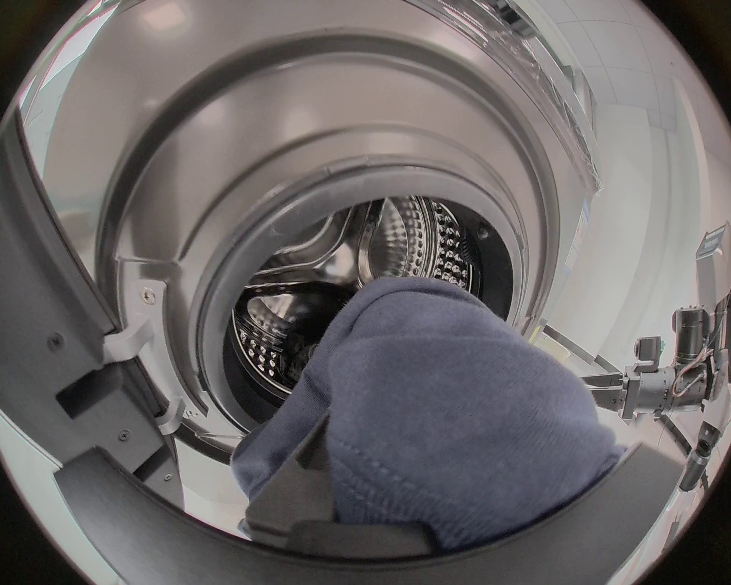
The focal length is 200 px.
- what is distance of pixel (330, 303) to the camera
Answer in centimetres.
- That's 43.0 cm.
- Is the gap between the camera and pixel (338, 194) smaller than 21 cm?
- Yes.
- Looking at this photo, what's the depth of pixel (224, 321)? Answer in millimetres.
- 97 mm from the camera.
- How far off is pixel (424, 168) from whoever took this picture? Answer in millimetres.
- Estimated at 98 mm.
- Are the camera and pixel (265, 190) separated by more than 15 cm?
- No.
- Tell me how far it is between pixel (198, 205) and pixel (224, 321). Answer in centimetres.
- About 6.3 cm.
